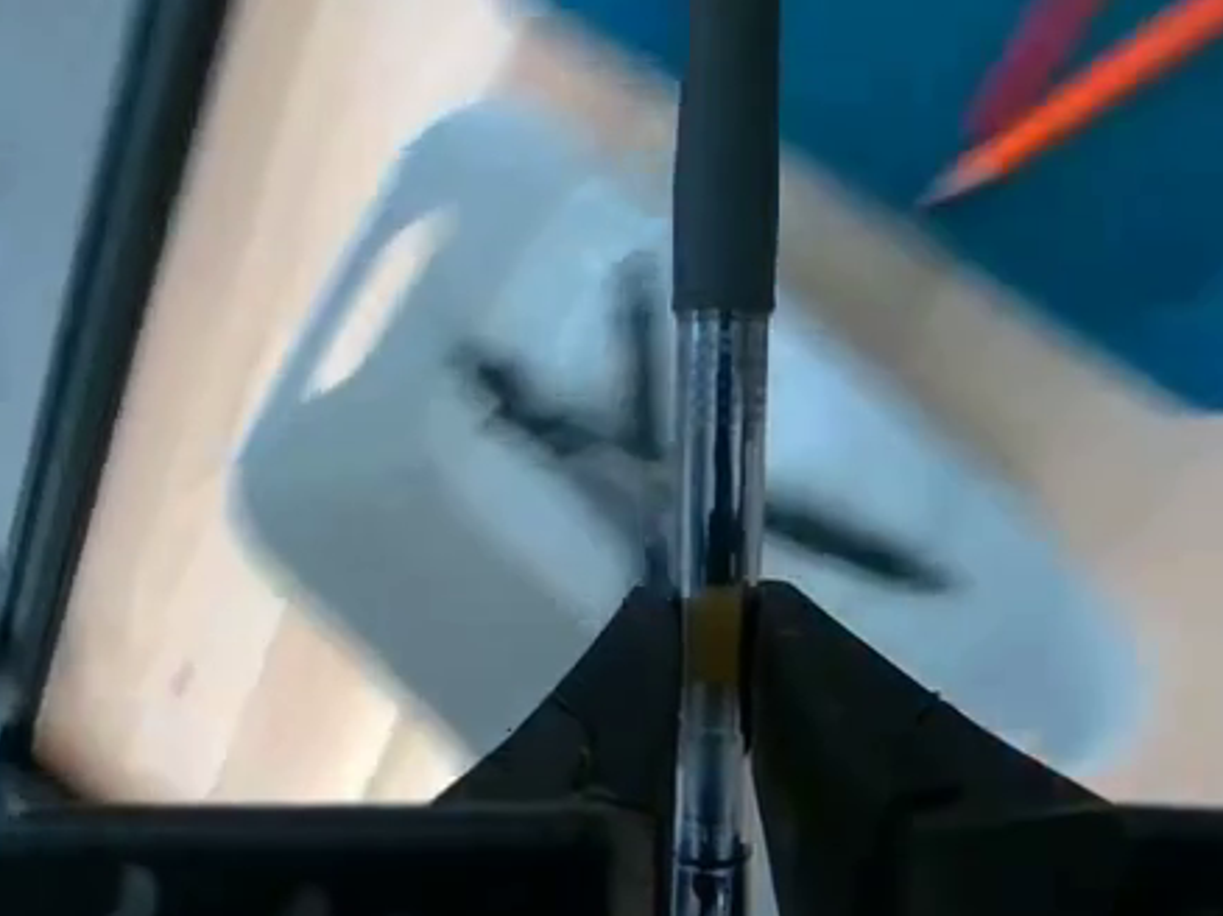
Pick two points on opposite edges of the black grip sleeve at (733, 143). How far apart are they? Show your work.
Real size ~ 1.1 cm
Endpoints: (677, 143), (777, 143)
Size in the image = 777 - 677 = 100 px
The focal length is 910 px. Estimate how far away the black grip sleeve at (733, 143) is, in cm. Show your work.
Depth = focal length * real size / size in the image = 910 * 1.1 / 100 = 10.0 cm
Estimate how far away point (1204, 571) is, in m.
0.237
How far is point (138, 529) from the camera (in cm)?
36.8
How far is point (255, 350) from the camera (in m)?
0.326
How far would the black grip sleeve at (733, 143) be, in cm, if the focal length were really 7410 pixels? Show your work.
Depth = focal length * real size / size in the image = 7410 * 1.1 / 100 = 81.5 cm
